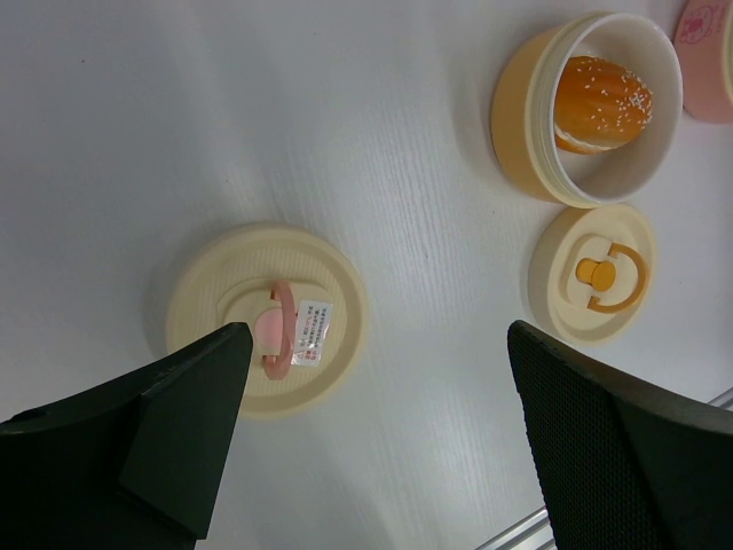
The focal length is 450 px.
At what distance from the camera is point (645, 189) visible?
1.187 feet

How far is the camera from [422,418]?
0.326 meters

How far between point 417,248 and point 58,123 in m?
0.203

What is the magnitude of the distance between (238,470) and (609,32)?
1.154 feet

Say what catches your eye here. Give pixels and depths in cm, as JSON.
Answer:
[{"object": "orange-tan sesame-topped bun", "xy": [600, 100], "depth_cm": 25.6}, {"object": "orange round bowl", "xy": [513, 119], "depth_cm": 27.0}]

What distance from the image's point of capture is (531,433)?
126mm

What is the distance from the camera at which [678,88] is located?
281 mm

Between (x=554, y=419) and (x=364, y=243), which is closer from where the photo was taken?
(x=554, y=419)

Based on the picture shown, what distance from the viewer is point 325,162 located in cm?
25.8

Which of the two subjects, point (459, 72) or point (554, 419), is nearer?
point (554, 419)

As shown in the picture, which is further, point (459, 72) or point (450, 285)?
point (450, 285)

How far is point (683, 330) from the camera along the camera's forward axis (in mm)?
425

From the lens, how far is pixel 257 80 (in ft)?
0.769

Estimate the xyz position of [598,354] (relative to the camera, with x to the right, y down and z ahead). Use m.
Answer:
(0.196, 0.068, 0.385)

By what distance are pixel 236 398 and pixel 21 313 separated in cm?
15.5

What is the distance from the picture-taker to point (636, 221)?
0.344 m

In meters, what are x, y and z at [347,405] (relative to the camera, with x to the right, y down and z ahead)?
(-0.017, 0.086, 0.299)

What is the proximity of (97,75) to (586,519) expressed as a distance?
0.833 feet
